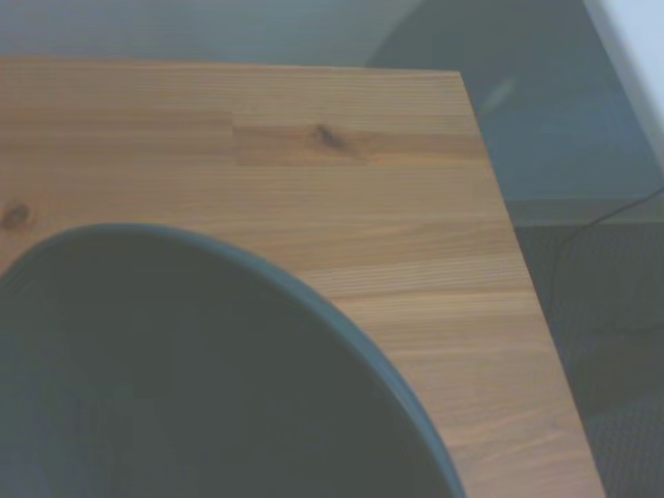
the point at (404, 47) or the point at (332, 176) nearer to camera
The point at (332, 176).
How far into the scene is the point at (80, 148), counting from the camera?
37.6 centimetres.
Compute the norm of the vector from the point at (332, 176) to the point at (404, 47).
46.0 centimetres.
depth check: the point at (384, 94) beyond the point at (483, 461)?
Yes.
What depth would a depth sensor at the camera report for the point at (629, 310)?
135.5 centimetres.
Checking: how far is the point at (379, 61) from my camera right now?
82.7 centimetres.
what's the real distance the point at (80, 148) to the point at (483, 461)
28.8 centimetres.
